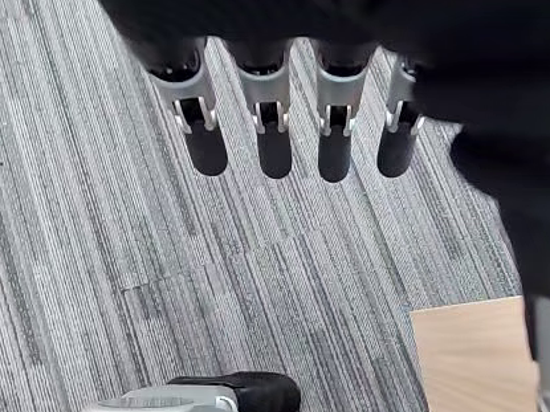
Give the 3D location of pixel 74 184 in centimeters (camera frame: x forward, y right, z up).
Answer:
(62.8, -28.5, 2.8)

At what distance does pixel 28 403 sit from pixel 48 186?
0.960 ft

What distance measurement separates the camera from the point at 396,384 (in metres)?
0.582

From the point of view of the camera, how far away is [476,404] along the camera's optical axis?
1.356 feet

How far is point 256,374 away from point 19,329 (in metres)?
0.317

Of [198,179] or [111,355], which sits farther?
[198,179]

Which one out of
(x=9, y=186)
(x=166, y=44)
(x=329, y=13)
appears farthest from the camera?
(x=9, y=186)

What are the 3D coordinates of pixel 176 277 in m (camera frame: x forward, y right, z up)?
(0.602, -0.140, -0.106)

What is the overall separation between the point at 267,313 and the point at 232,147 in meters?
0.271

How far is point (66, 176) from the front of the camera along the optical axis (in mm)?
631

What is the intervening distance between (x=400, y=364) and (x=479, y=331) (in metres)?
0.223

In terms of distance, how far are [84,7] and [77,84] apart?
0.455 feet

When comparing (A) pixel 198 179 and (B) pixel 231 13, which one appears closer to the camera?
(B) pixel 231 13

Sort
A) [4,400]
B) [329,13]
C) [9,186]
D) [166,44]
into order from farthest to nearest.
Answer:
[9,186]
[4,400]
[166,44]
[329,13]

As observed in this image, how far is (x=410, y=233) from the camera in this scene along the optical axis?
2.174 feet

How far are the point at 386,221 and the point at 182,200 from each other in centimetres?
33.1

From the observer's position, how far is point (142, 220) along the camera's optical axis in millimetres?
623

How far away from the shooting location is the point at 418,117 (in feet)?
0.455

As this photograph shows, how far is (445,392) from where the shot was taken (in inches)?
18.77

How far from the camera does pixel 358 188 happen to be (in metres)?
0.678

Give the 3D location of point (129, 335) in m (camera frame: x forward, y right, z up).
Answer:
(0.572, -0.199, -0.181)

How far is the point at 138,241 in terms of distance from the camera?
61.2 cm

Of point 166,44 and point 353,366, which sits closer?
point 166,44
